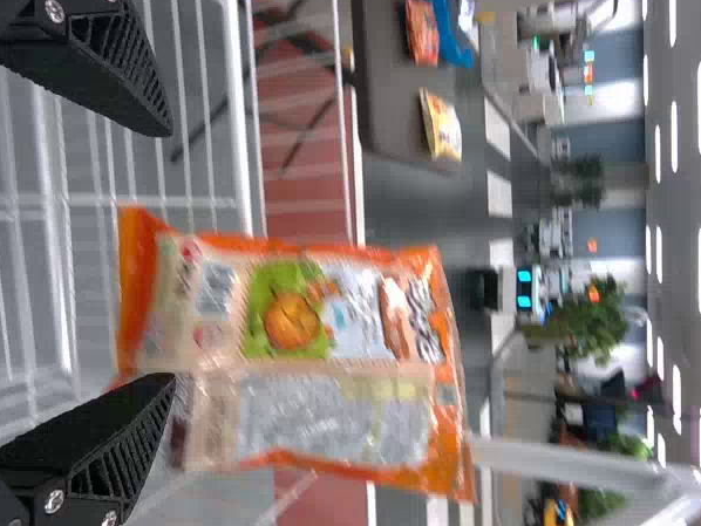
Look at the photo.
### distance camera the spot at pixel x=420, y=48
1.22 metres

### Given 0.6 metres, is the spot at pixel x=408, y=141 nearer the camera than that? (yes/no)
No

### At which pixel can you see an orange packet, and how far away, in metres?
x=421, y=31, 1.22 metres

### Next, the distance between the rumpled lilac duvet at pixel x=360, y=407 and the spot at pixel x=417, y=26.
I'd need a view that shows the rumpled lilac duvet, and this one doesn't.

